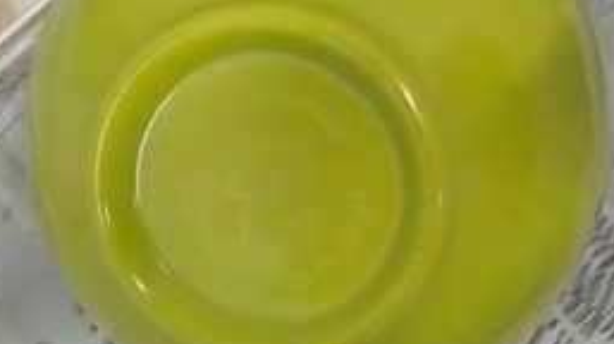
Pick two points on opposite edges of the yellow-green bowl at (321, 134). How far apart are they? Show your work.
Actual size ~ 8.7 cm
Edges: (29, 128), (603, 118)
Size in the image = sqrt((603 - 29)**2 + (128 - 118)**2) = 574 px
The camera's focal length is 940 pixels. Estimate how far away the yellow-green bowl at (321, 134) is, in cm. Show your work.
Depth = focal length * actual size / size in the image = 940 * 8.7 / 574 = 14.2 cm
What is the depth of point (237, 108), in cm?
13.0
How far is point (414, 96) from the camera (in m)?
0.127
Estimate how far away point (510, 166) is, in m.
0.137
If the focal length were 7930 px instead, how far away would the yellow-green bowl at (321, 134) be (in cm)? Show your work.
Depth = focal length * actual size / size in the image = 7930 * 8.7 / 574 = 120.2 cm
